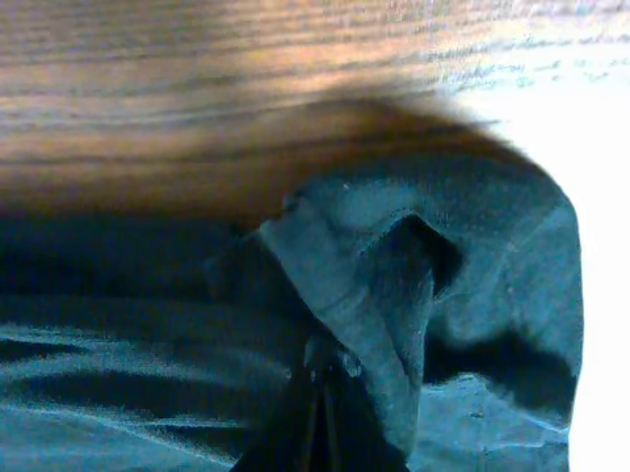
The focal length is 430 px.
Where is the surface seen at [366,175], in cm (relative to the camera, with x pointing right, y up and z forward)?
(1.4, 1.6, 11.3)

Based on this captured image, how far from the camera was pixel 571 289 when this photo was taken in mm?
129

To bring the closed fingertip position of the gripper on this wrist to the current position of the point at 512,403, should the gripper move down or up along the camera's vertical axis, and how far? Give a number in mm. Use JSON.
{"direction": "down", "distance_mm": 22}

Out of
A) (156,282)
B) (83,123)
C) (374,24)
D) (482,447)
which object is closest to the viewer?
(374,24)

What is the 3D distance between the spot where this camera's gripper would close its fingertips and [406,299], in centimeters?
4.2

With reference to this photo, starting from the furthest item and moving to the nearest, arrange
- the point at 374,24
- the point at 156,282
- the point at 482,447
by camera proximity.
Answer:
the point at 482,447 → the point at 156,282 → the point at 374,24

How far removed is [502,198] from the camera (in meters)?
0.112

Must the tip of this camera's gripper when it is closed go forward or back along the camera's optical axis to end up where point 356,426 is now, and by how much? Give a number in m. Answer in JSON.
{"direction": "back", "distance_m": 0.029}

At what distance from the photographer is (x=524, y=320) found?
134 millimetres

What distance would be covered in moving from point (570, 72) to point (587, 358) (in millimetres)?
102

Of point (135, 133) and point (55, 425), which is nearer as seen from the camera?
point (135, 133)

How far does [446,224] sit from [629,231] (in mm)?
56

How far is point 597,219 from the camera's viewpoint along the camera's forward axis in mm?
120

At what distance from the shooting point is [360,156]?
11.8 centimetres

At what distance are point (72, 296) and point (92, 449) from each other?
0.096 metres

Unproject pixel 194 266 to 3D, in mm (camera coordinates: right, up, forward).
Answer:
(-39, -10, 140)

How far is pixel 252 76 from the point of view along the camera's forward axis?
10.9 cm

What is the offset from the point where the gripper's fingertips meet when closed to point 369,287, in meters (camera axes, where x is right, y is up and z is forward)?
(0.015, 0.020, 0.028)

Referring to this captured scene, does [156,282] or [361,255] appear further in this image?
[156,282]

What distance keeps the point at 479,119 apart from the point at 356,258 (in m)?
0.049

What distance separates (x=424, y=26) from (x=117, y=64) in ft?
0.257

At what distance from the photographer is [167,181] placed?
0.128 metres

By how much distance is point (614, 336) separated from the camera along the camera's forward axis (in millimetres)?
142

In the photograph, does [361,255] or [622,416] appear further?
[622,416]

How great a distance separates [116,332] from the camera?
150 mm

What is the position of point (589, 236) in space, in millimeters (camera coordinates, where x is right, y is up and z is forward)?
(81, 0, 124)
